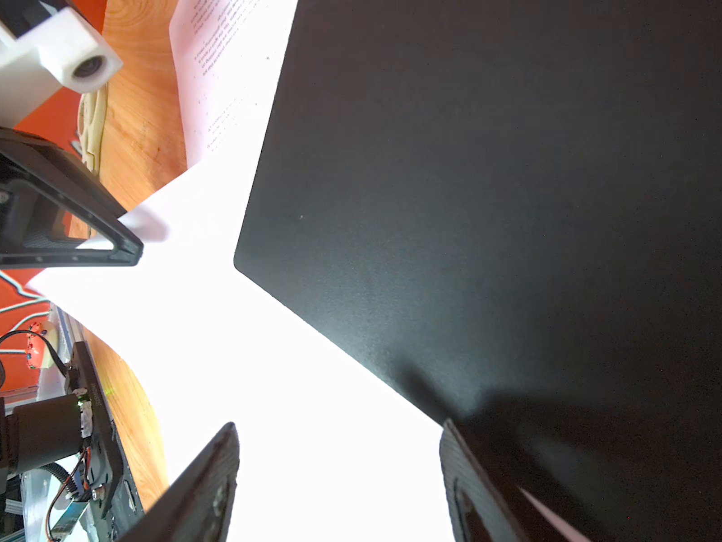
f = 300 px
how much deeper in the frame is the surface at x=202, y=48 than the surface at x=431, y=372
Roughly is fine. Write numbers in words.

Ten centimetres

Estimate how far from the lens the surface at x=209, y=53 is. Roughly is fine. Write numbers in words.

Twenty-one centimetres

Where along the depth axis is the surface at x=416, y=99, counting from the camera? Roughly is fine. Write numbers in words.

Twelve centimetres

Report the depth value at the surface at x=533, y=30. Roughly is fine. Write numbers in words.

Ten centimetres

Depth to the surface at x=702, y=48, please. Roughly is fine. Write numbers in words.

Eight centimetres

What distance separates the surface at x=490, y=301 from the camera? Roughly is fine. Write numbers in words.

Ten centimetres

